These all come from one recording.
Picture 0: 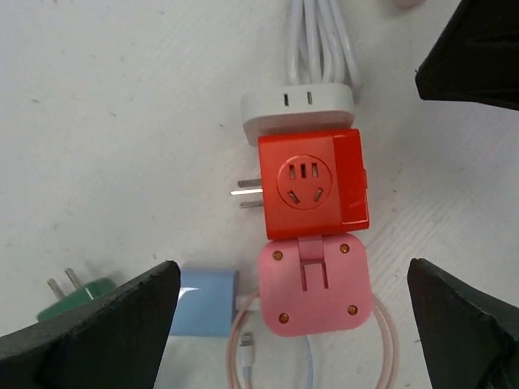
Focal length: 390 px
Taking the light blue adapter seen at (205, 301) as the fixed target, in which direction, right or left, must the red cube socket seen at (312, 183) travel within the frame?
Left
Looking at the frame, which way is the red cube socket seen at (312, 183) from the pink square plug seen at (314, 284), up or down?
Up
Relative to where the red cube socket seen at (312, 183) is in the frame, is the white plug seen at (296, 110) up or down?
Up
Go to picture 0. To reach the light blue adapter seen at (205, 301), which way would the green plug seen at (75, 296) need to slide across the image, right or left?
Right
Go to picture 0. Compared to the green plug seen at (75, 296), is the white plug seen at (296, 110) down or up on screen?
Up
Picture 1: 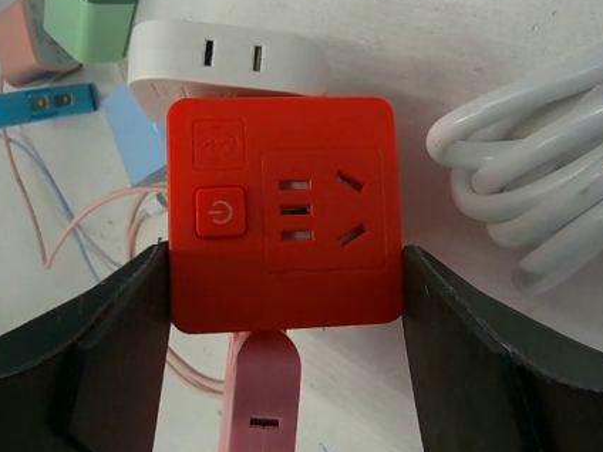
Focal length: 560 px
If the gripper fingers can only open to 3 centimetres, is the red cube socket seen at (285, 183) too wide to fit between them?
Yes
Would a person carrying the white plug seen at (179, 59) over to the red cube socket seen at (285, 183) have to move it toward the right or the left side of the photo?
Right
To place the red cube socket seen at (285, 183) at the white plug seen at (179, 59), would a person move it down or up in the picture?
Up
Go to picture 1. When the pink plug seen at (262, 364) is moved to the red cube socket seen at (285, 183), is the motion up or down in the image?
Up
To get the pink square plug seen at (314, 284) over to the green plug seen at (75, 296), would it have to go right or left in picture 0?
Left
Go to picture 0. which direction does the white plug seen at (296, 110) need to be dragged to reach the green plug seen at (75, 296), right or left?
Left
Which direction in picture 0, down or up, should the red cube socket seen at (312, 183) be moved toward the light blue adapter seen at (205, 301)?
Down
